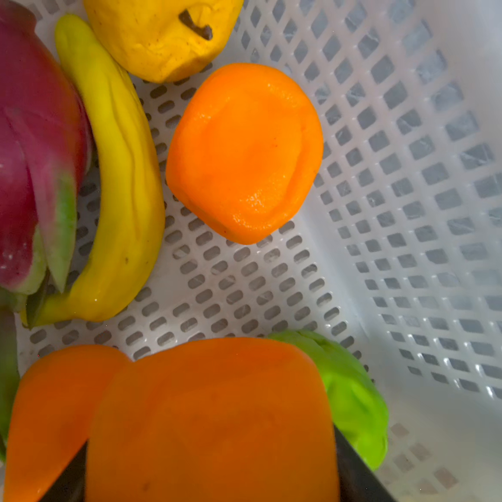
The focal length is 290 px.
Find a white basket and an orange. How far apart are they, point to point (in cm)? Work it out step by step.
White basket: at (455, 254), depth ~ 11.4 cm
Orange: at (247, 143), depth ~ 12.3 cm
Offset across the image ~ 9.2 cm
Depth offset = 12.3 - 11.4 = 0.9 cm
Distance = sqrt(offset across the image**2 + depth offset**2) = sqrt(9.2**2 + 0.9**2) = 9.2 cm
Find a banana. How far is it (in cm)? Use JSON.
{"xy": [112, 277], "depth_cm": 14.1}
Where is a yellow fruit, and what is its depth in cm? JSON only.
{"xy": [153, 35], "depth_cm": 12.6}
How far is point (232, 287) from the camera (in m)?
0.174
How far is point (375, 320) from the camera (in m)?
0.171
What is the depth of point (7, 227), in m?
0.111
